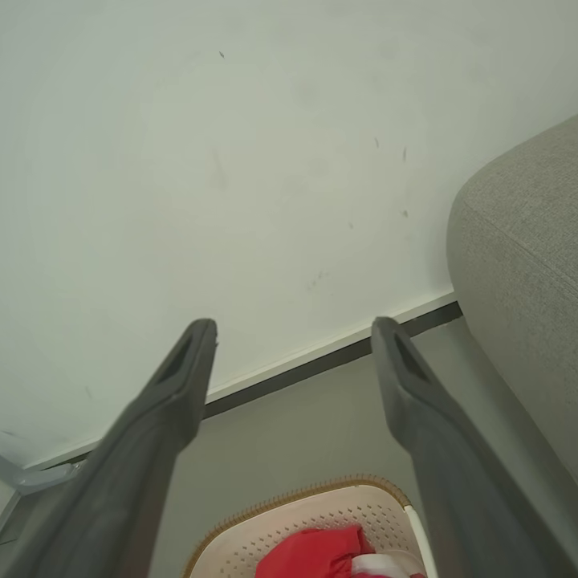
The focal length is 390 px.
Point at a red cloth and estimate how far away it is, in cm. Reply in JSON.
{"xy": [312, 555], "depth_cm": 46.9}
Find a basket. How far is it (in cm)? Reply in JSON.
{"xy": [362, 500], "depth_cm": 46.9}
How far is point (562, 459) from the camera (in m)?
0.384
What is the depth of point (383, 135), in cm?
58.4
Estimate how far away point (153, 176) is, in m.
0.605
